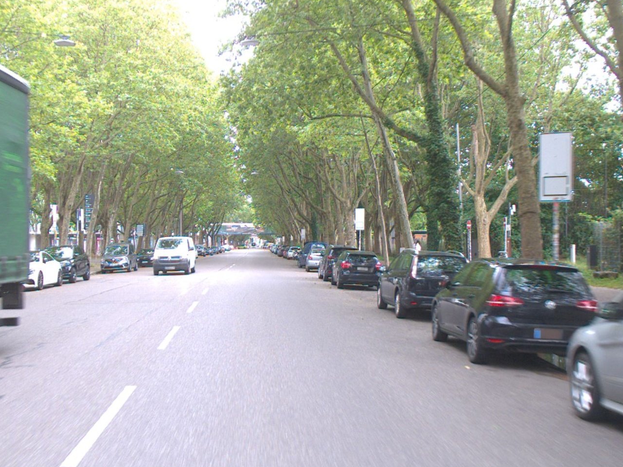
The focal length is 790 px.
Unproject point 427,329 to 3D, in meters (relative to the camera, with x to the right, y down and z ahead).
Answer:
(2.25, 1.77, 15.38)

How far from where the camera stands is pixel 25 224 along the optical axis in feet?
37.5

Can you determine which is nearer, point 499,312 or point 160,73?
point 499,312

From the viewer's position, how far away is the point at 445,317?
13387 millimetres

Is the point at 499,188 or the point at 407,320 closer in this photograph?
the point at 407,320

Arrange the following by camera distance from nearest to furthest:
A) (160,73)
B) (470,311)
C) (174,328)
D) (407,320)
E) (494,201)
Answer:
(470,311)
(174,328)
(407,320)
(160,73)
(494,201)

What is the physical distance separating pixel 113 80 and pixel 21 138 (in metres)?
38.6

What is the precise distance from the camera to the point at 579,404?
26.4 ft

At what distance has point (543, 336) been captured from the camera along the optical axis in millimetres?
10504

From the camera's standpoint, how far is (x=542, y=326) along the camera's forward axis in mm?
10687

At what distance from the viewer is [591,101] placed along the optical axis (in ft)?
147

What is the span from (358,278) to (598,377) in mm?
22346

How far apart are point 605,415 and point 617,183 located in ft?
153

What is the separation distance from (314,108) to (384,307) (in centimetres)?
1897

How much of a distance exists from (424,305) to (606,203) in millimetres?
36982

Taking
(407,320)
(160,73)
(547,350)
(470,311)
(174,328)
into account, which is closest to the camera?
(547,350)

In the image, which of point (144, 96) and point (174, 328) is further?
point (144, 96)

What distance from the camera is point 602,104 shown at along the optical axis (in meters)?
47.3

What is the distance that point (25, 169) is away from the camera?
11.4 meters

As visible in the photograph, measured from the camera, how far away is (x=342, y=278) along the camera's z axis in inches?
1176

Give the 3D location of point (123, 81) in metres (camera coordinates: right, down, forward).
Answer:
(-10.13, -7.84, 42.28)

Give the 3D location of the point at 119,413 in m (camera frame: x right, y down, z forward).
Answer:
(-1.72, 1.55, 6.99)

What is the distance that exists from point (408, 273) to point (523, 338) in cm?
684
